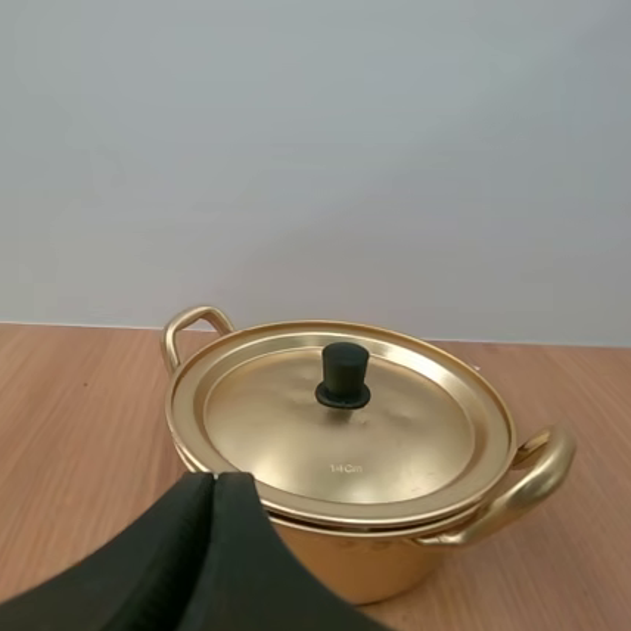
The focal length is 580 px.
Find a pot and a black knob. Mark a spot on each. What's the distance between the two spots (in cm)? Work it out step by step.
Pot: at (382, 456), depth ≈ 24.7 cm
Black knob: at (344, 389), depth ≈ 27.1 cm
Gap in the image plane ≈ 3.0 cm
Depth gap = 27.1 - 24.7 = 2.4 cm
Distance = sqrt(gap in the image plane^2 + depth gap^2) = sqrt(3.0^2 + 2.4^2) = 3.8 cm
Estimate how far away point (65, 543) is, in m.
0.290
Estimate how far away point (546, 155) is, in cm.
43.0
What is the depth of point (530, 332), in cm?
50.6
